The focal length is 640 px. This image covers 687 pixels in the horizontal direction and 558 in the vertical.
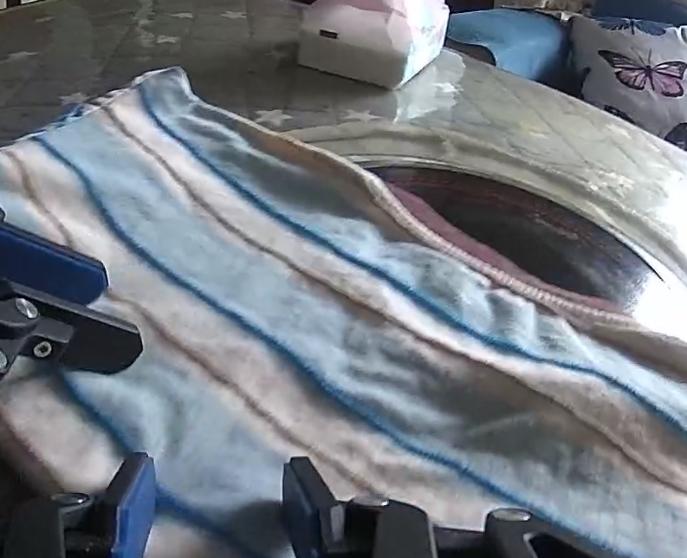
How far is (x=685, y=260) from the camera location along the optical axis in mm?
339

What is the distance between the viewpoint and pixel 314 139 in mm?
377

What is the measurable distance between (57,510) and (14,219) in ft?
0.58

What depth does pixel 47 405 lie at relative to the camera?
0.17m

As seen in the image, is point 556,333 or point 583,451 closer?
point 583,451

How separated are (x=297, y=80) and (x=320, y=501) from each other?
0.40m

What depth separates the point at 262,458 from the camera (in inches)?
6.94

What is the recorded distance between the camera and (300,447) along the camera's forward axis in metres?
0.18

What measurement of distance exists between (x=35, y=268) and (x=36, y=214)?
0.06 meters

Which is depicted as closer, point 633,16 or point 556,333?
point 556,333

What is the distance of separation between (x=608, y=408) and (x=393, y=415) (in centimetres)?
7.7

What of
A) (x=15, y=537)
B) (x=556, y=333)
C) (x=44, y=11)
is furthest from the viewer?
(x=44, y=11)

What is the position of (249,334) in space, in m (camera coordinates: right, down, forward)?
(-0.032, 0.019, 0.221)

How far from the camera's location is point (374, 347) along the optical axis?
0.23 metres

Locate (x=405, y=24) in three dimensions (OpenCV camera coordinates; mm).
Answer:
(50, -183, 440)

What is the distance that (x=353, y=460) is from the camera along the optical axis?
18.4cm

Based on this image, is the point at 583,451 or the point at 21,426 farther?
the point at 583,451

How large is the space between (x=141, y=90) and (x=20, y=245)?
0.496 feet

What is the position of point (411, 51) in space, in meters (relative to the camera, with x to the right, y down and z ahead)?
(0.054, -0.166, 0.454)

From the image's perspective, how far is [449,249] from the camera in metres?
0.29

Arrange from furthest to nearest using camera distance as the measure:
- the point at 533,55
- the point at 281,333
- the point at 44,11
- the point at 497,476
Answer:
the point at 533,55
the point at 44,11
the point at 281,333
the point at 497,476

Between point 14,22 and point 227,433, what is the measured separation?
54.7 centimetres

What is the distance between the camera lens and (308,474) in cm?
12.5
